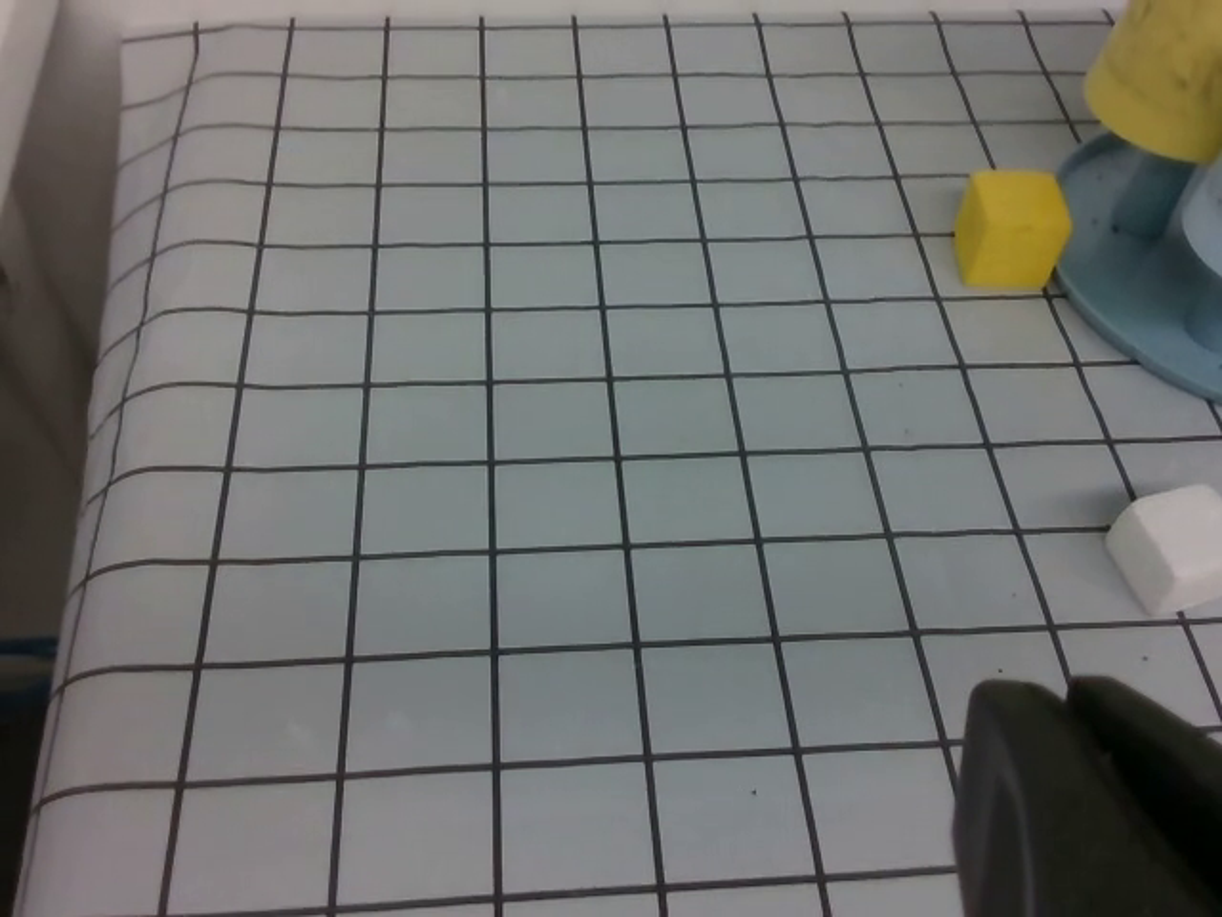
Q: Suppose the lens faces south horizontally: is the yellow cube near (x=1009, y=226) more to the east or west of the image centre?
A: West
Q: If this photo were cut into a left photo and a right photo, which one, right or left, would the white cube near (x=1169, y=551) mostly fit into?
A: Right
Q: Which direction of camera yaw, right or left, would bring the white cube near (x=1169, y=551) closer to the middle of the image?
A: Right
